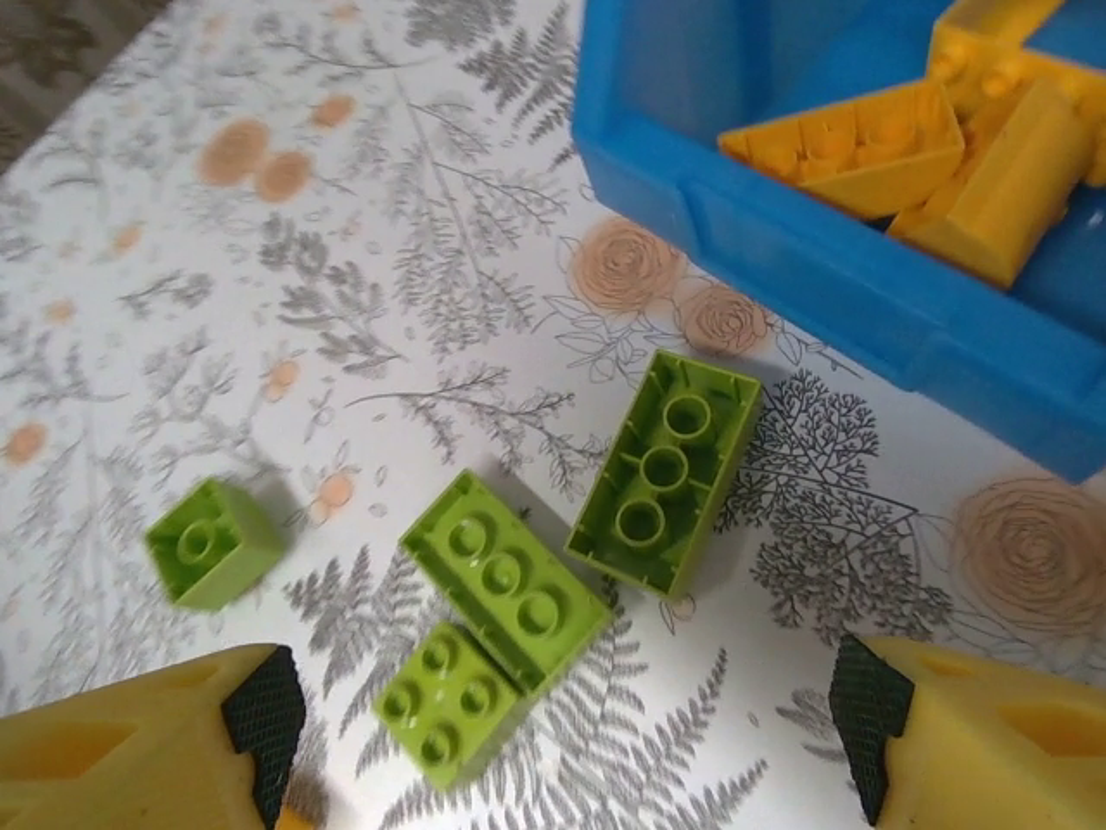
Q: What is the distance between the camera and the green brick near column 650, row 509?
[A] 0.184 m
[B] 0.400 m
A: [A] 0.184 m
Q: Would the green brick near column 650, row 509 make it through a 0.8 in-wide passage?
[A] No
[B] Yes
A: [A] No
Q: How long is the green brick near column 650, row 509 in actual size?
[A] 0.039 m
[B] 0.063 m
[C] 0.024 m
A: [B] 0.063 m
